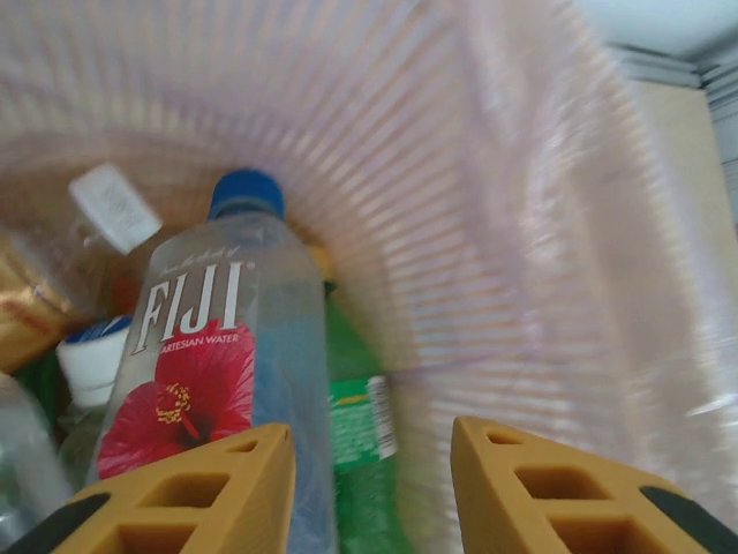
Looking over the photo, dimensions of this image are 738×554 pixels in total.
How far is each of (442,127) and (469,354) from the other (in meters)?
0.071

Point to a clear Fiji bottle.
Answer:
(220,346)

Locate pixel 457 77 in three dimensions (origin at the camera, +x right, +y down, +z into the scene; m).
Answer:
(0.023, -0.049, 0.112)

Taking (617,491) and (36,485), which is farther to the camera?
(36,485)

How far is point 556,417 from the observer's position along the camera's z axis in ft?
0.402

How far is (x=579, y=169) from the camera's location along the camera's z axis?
4.01 inches

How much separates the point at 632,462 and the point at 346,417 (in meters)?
0.093

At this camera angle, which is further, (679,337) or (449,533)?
(449,533)

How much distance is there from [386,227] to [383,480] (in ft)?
0.313

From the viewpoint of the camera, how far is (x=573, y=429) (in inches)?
4.67

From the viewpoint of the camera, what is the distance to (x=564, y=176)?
4.11 inches

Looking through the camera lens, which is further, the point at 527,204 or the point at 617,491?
the point at 527,204

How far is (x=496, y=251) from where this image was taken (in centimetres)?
12.6

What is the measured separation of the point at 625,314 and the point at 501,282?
3.4 cm

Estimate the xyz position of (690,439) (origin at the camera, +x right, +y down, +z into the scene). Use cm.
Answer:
(7.1, 3.6, 9.6)

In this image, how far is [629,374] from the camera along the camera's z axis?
103mm

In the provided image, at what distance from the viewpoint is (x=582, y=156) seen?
0.101m

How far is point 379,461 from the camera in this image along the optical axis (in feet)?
0.555

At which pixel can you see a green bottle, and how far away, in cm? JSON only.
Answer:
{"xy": [363, 461], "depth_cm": 16.6}
